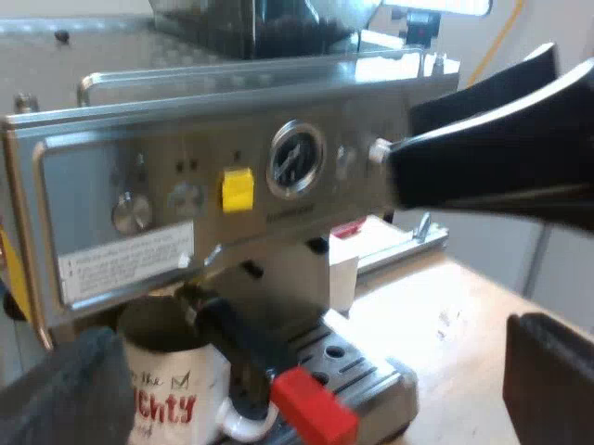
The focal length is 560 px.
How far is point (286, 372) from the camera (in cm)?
29.6
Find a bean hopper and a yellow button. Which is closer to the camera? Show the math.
Bean hopper: pixel (260, 23), depth ≈ 35.9 cm
Yellow button: pixel (237, 189), depth ≈ 30.2 cm
Depths: 30.2 < 35.9
Answer: yellow button
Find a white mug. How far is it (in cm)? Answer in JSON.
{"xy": [172, 393], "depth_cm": 38.2}
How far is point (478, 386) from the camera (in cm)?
59.8
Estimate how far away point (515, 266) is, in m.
1.530
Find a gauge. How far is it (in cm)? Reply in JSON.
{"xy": [295, 159], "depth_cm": 32.9}
